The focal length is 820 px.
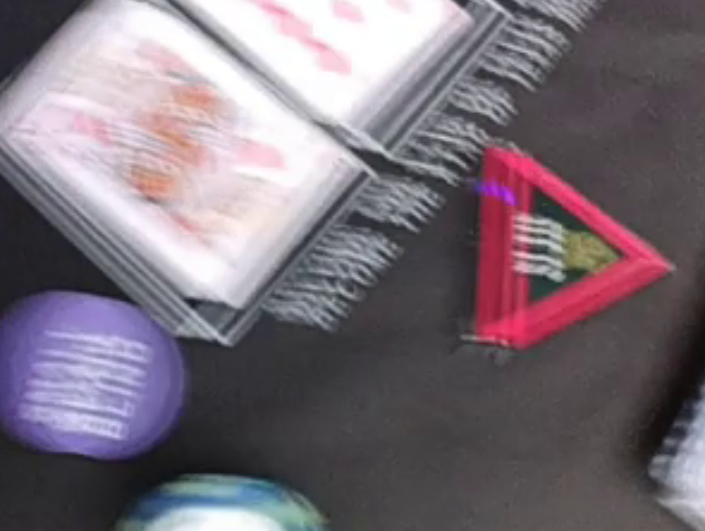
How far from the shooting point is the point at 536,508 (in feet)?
0.787

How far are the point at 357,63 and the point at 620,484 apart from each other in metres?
0.158

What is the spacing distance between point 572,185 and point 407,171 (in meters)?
0.056

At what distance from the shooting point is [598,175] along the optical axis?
263 millimetres

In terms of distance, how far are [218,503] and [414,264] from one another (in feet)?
0.307

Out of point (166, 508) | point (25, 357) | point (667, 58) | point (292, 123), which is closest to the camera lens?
point (166, 508)

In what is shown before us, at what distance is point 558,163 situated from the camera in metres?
0.261

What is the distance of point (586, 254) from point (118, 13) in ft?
0.561

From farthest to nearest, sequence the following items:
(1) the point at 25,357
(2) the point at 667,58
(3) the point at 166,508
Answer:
(2) the point at 667,58 > (1) the point at 25,357 > (3) the point at 166,508

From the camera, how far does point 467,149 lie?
10.16 inches

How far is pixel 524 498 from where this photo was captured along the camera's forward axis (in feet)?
0.788

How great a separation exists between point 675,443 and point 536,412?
5.1 cm

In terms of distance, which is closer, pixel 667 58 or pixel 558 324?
pixel 558 324

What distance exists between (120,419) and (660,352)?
0.558 feet

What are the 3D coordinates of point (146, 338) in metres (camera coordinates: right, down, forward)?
(-0.059, 0.022, 0.232)

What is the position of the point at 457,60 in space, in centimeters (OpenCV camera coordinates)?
(3.6, -6.7, 26.4)

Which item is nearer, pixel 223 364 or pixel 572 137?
pixel 223 364

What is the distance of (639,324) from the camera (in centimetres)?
25.5

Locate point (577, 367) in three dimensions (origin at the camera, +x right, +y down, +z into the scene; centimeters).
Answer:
(7.1, 3.2, 25.0)

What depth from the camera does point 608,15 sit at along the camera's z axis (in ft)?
0.904

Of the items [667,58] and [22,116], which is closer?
[22,116]

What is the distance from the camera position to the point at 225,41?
0.253 meters

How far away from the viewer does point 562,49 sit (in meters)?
0.270
